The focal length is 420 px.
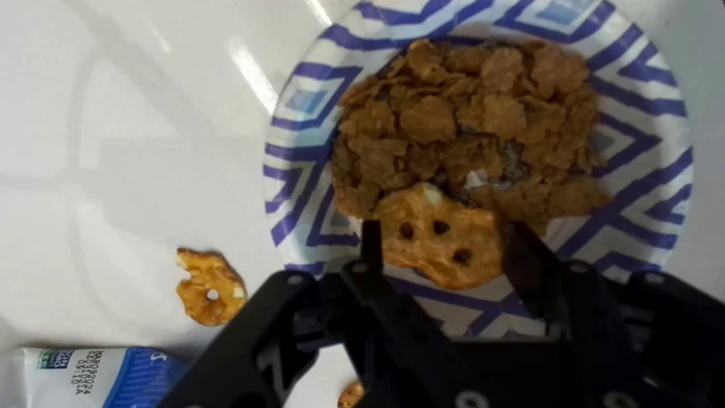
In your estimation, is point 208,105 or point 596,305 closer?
point 596,305

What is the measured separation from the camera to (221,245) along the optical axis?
0.640 ft

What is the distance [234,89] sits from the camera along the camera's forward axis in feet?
0.573

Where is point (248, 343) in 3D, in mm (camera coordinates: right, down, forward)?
(-25, 30, 91)

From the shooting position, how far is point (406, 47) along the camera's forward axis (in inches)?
5.77

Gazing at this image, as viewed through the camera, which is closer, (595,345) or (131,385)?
(595,345)

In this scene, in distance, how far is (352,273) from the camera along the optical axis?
0.397ft

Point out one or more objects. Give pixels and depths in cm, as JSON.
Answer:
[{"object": "paper bowl", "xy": [306, 102], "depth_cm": 14.5}, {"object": "golden pretzel chip", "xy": [427, 258], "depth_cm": 16.9}]

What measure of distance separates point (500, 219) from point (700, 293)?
0.223 ft

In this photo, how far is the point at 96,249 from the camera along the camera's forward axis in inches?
8.03

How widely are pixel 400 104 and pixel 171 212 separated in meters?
0.117

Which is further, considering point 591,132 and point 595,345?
point 591,132

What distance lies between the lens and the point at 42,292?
215mm

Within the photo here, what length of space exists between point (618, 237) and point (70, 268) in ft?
0.827

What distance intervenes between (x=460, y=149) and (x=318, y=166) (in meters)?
0.055

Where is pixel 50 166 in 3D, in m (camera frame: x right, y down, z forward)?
(-0.147, -0.018, 0.195)

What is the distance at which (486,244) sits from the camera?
0.541 ft

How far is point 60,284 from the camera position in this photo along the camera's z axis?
0.212 m
